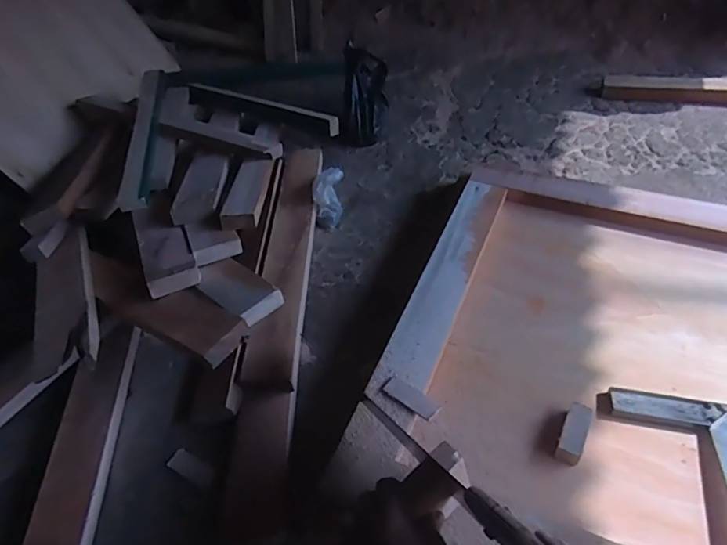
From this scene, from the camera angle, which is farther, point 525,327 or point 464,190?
point 464,190

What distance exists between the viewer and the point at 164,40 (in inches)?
66.76

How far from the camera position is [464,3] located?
1638mm

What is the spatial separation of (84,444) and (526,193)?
0.872 metres

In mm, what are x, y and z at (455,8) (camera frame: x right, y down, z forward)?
(304, -875, 1654)

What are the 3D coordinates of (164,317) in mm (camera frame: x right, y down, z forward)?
(-298, 68, 750)

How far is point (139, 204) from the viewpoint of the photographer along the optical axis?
3.023 feet

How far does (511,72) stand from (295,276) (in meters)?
1.034

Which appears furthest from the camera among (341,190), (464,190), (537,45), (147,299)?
(537,45)

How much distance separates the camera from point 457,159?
121.2 centimetres

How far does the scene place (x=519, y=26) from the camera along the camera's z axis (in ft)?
5.482

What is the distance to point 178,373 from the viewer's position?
0.832m

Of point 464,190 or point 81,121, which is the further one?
point 81,121

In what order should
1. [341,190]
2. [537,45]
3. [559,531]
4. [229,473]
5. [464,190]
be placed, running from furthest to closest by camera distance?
[537,45] → [341,190] → [464,190] → [229,473] → [559,531]

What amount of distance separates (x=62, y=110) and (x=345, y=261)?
93.0 centimetres

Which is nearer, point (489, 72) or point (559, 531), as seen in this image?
point (559, 531)

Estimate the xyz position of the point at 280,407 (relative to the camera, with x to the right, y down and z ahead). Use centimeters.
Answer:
(-12.3, 19.9, 73.7)

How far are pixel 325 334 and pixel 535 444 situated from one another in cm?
38.6

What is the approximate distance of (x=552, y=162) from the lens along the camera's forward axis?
120.5cm

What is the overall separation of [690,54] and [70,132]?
1.769 metres

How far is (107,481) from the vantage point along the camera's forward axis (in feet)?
2.346

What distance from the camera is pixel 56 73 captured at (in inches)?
55.09

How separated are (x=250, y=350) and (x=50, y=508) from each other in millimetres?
332
